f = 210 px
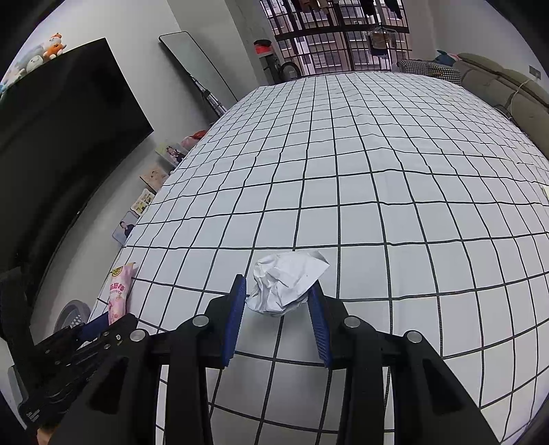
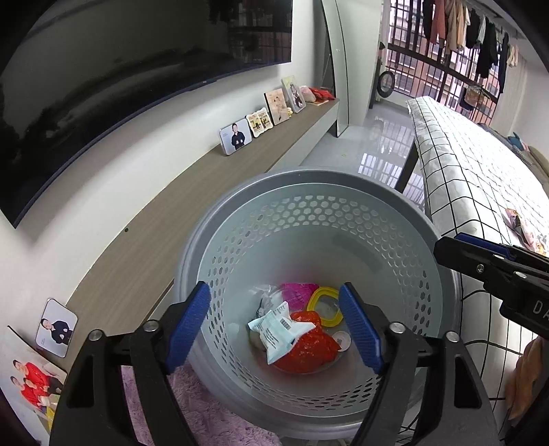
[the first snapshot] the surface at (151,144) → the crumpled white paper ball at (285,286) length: 148.4cm
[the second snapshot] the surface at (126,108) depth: 37.5cm
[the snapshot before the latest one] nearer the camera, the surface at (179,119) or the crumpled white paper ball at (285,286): The crumpled white paper ball at (285,286)
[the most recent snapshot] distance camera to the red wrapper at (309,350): 26.6cm
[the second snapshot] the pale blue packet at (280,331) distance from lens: 25.0cm
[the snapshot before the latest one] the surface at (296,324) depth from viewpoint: 14.1cm
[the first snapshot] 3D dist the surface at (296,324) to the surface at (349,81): 70.2cm
